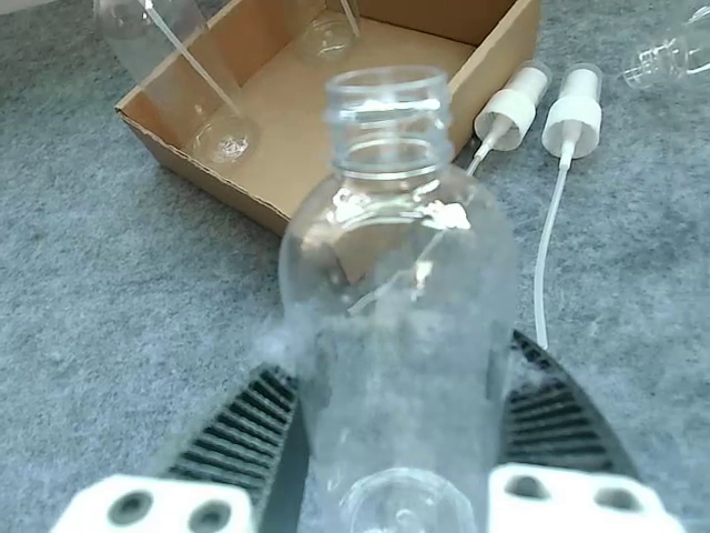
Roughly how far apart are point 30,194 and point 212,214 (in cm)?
13.0

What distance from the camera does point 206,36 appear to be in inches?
9.35

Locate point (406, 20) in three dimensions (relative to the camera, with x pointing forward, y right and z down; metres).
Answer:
(0.287, 0.030, -0.140)

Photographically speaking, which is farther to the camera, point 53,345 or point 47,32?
point 47,32

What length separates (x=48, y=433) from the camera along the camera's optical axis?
21.8 centimetres

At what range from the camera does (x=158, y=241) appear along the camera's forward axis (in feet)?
0.85

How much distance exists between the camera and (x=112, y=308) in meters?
0.24

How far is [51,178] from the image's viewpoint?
0.31m

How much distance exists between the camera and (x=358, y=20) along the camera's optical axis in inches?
11.84

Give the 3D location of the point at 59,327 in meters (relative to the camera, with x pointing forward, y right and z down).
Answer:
(0.246, -0.145, 0.030)

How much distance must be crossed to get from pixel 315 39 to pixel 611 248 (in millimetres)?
208

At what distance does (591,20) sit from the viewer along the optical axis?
10.36 inches

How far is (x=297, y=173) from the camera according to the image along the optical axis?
0.843ft

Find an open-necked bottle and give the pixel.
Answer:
(389, 257)

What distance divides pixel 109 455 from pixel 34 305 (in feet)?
0.33

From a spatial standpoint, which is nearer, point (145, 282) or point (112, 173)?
point (145, 282)

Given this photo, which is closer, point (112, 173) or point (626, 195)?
point (626, 195)

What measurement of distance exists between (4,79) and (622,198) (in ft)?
1.42
